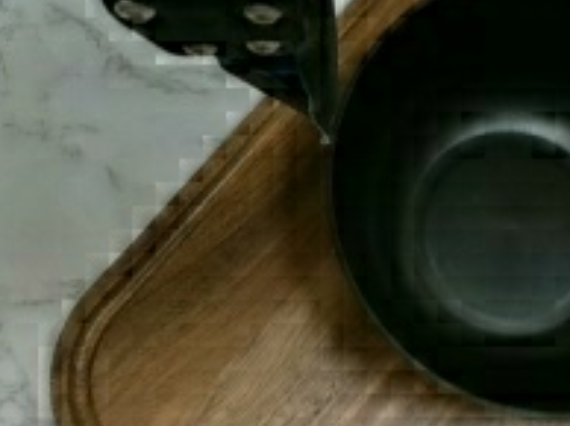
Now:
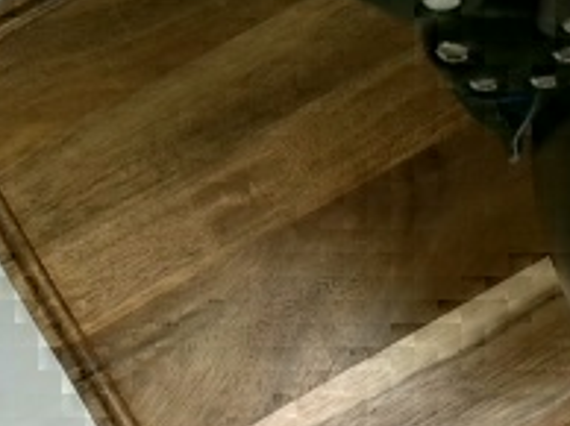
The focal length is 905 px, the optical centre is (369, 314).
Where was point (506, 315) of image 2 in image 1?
out of view
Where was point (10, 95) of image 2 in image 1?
[134, 380]
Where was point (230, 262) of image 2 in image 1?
out of view
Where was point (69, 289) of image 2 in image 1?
out of view
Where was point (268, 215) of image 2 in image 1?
[442, 409]
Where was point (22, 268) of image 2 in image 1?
out of view
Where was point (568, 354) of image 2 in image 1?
out of view
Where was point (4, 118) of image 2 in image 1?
[136, 407]
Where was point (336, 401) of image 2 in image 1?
out of view
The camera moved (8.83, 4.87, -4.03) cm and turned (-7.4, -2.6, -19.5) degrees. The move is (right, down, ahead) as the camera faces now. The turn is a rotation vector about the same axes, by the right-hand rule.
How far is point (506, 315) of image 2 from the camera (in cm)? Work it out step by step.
Same point in image 1: out of view, so can't triangulate
Estimated depth: about 43.0 cm
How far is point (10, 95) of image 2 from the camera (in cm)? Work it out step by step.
Same point in image 1: (134, 380)
Lens distortion: small
With the camera's turn undone = (134, 380) rotated by (7.4, 2.6, 19.5) degrees = (187, 190)
Parallax in x = 187 - 10 = 177 px
Pixels from centre = 187 - 369 = -182 px
Depth = (focal length * move right - pixels from centre * move ahead) / parallax = (905 * 8.83 - (-182) * (-4.03)) / 177 = (7991.15 - 733.46) / 177 = 7257.69 / 177 = 41.0 cm
